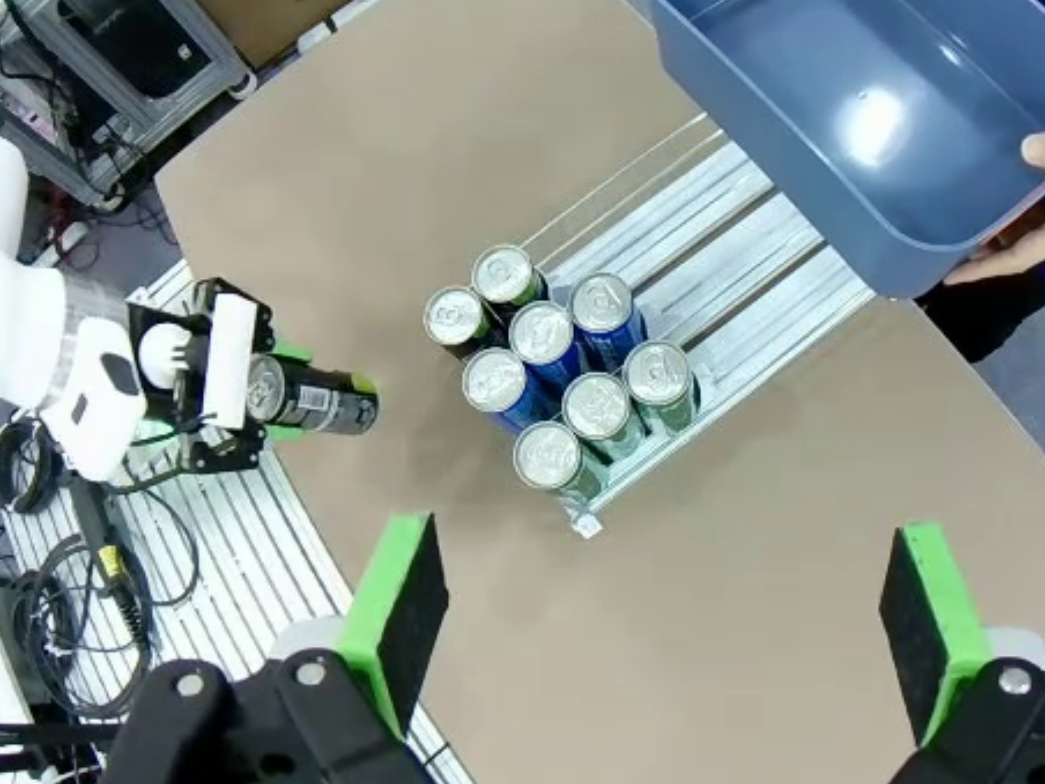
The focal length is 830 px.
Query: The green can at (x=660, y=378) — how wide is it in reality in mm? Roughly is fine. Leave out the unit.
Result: 47
